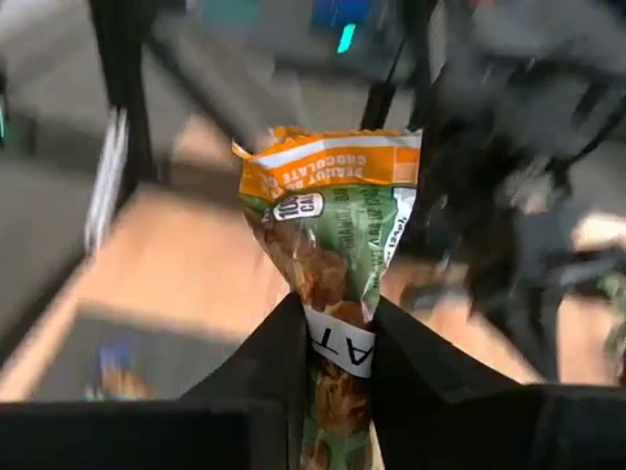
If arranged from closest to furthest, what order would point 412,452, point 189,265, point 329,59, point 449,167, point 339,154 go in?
point 412,452 < point 339,154 < point 449,167 < point 189,265 < point 329,59

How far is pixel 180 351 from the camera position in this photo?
0.42 metres

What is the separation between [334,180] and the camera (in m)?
0.09

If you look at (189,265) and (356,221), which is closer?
(356,221)

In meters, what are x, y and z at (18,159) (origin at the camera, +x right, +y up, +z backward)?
(-0.441, 0.113, -0.606)

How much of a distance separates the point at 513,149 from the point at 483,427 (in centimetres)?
31.2

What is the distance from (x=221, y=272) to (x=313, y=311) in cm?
42.6

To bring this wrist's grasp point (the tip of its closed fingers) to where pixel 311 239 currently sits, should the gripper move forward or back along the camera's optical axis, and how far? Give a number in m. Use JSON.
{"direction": "back", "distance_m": 0.022}

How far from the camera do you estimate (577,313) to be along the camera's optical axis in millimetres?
535

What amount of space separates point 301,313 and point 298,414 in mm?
21

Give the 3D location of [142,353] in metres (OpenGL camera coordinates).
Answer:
(-0.172, -0.119, -0.414)

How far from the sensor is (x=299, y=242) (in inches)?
3.48

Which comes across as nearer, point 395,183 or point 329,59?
point 395,183

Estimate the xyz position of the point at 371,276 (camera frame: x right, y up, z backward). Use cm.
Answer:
(1.2, -0.8, -8.7)

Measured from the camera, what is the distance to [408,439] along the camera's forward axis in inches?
2.71

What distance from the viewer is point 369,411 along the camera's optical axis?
8.9 centimetres

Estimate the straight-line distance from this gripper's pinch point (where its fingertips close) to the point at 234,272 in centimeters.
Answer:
40.6

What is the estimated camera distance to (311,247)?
88 mm

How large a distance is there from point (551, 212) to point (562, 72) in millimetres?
630

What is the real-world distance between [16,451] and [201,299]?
0.45 metres

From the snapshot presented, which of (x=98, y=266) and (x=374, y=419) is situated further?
(x=98, y=266)

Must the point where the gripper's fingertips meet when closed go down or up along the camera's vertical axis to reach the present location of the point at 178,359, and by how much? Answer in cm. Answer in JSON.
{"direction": "down", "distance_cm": 10.6}

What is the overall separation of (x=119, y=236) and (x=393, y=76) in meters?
0.53

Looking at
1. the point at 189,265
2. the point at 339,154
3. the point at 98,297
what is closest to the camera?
the point at 339,154

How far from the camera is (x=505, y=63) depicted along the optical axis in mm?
761

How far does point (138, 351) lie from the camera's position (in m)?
0.41

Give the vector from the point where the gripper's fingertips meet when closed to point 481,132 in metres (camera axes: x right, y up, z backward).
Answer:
(0.123, 0.097, -0.218)
